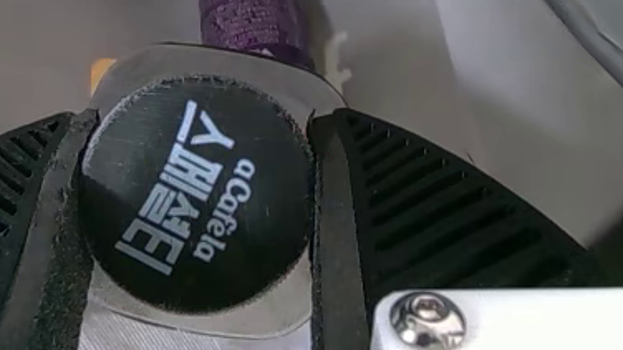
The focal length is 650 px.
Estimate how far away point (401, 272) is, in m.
0.077
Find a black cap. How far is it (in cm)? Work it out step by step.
Location: (196, 188)
Edge pixels: (196, 77), (196, 312)
Span in the image = 312 - 77 = 235 px
True span: about 3.8 cm
Distance = focal length * true span / span in the image = 650 * 3.8 / 235 = 10.5 cm
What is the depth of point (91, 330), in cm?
22.8
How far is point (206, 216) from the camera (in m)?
0.102
